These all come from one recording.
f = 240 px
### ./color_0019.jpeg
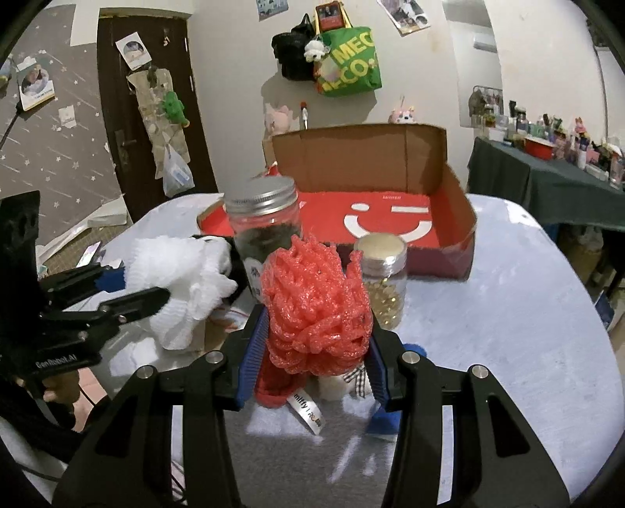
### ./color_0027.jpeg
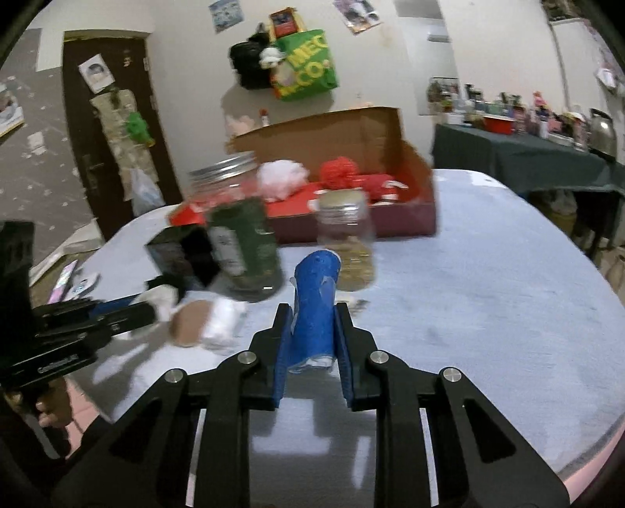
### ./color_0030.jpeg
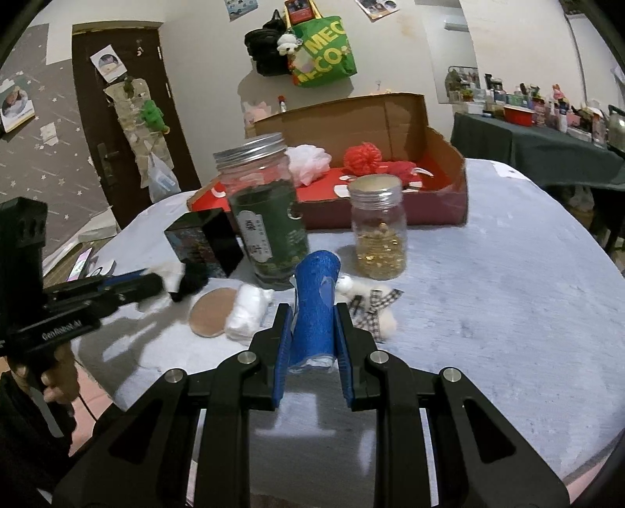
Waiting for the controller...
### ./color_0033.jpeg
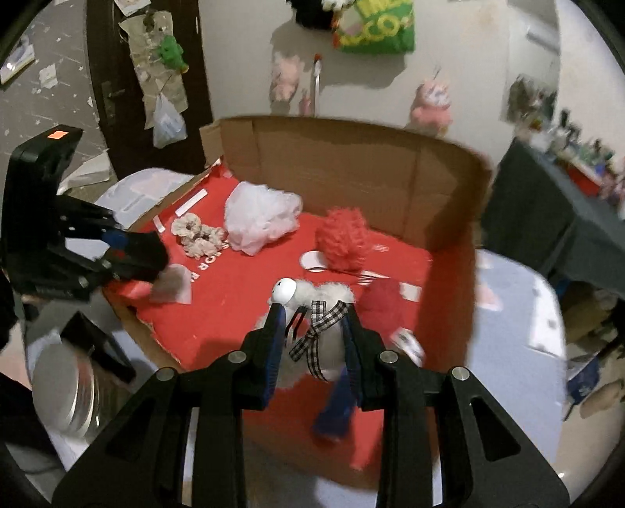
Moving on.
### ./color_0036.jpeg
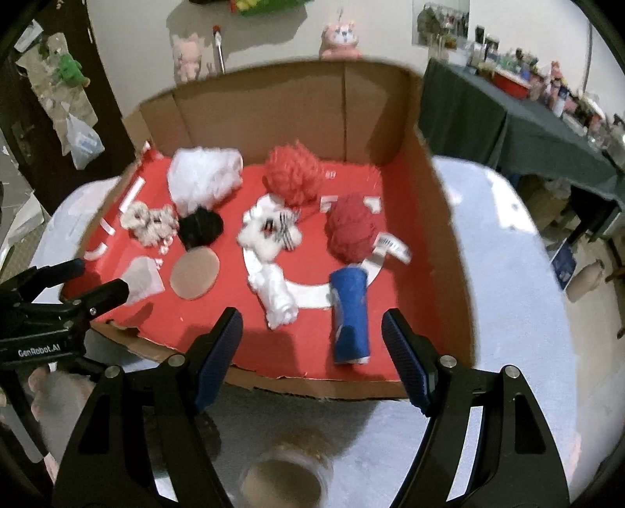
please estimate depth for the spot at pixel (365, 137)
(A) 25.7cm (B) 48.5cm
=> A
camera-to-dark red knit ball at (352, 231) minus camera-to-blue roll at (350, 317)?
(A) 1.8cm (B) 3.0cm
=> B
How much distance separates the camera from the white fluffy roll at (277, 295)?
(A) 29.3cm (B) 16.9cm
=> B
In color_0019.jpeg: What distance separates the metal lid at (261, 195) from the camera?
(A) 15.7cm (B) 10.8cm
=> A
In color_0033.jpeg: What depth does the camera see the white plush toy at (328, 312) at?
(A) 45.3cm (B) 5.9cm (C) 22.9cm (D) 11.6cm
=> D
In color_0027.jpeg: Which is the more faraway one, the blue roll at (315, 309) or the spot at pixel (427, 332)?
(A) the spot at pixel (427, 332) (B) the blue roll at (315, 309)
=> A
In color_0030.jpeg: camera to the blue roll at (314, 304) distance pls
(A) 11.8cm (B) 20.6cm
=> A
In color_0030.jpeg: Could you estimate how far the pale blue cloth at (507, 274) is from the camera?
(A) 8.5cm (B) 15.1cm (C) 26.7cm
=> B
